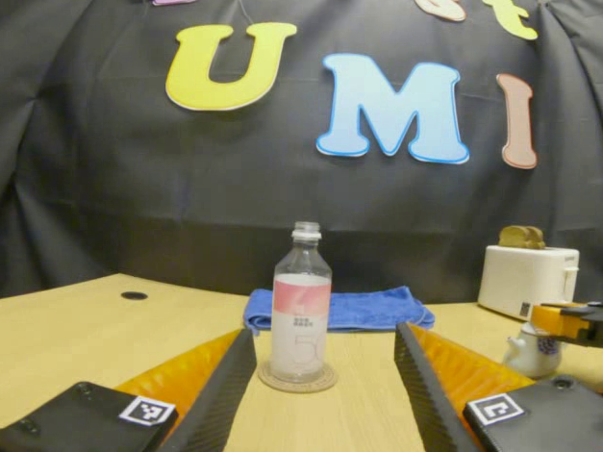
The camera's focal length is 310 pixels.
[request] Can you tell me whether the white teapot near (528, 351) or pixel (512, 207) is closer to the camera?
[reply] The white teapot near (528, 351)
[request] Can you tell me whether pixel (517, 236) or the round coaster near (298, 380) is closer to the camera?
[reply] The round coaster near (298, 380)
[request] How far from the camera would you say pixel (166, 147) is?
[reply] Roughly 64.7cm
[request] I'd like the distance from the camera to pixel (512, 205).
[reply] Roughly 66.6cm
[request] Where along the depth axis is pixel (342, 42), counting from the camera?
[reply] Roughly 65.7cm
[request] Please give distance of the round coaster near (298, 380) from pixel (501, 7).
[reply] Roughly 138.0cm
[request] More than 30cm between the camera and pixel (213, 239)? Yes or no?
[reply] Yes
